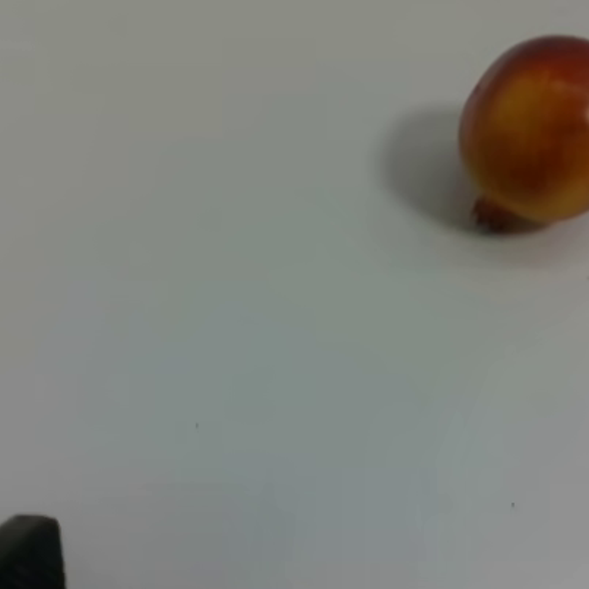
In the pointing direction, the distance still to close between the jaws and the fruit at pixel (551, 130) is 26 cm.
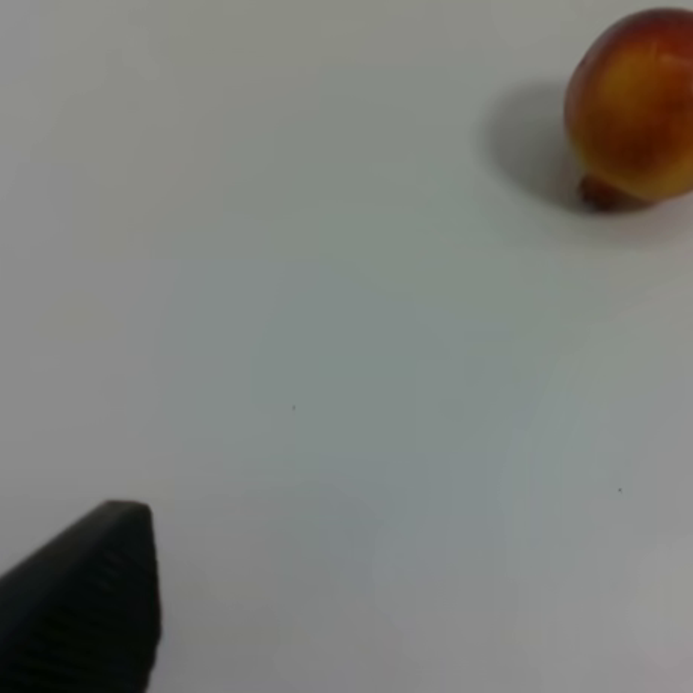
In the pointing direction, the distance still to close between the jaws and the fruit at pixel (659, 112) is 26 cm.
